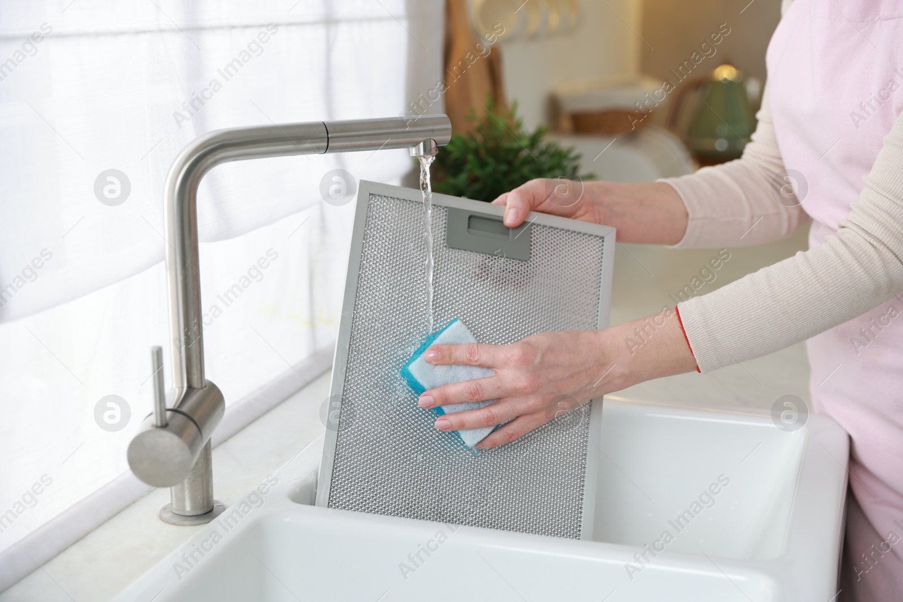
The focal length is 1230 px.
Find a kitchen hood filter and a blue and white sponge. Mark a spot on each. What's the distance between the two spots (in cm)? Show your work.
Kitchen hood filter: at (499, 314), depth ≈ 114.7 cm
Blue and white sponge: at (448, 376), depth ≈ 110.9 cm
Offset across the image ≈ 7.2 cm
Depth offset = 114.7 - 110.9 = 3.8 cm
Total distance = sqrt(offset across the image^2 + depth offset^2) = sqrt(7.2^2 + 3.8^2) = 8.1 cm
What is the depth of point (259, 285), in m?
1.580
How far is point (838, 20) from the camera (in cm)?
118.7
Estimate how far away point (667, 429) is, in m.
1.308
